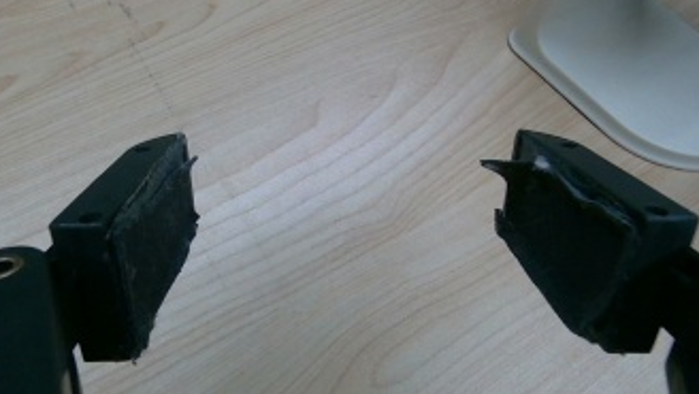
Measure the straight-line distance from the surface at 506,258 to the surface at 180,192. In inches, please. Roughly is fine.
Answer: About 6 inches.
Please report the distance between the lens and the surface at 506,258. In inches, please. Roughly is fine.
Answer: About 9 inches.
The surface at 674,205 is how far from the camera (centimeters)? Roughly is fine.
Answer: About 8 centimeters.
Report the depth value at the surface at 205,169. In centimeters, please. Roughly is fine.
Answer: About 22 centimeters.
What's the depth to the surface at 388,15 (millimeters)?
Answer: About 285 millimeters.
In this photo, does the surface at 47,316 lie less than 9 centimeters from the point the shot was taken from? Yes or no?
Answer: Yes.
